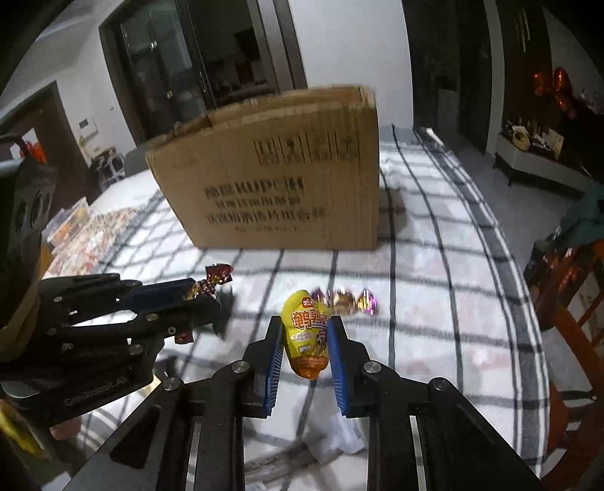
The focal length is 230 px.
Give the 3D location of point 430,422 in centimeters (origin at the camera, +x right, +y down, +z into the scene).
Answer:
(4.3, 5.5, 5.7)

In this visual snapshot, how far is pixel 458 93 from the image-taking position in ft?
6.530

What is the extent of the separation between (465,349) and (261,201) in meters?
0.226

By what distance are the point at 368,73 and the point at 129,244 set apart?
4.326 feet

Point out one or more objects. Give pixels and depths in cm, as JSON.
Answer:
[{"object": "yellow-orange snack pouch", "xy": [306, 340], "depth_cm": 11.0}, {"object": "purple-gold candy", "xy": [345, 298], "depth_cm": 19.0}, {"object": "open-topped cardboard box", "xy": [279, 178], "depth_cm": 18.8}]

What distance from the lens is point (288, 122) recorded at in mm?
148

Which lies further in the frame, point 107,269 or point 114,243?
point 114,243

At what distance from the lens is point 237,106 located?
26.4 cm

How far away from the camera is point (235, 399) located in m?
0.063

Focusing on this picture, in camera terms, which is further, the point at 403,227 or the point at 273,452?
the point at 403,227

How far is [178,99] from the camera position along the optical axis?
1.258 meters

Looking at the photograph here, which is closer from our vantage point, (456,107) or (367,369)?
(367,369)

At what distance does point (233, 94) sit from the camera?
266.6cm

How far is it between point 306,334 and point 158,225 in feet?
1.336

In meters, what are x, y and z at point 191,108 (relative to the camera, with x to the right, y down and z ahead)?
(-0.856, -1.139, 1.327)

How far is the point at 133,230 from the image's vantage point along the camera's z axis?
0.405 metres

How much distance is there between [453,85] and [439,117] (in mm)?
567

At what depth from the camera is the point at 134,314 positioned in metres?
0.239
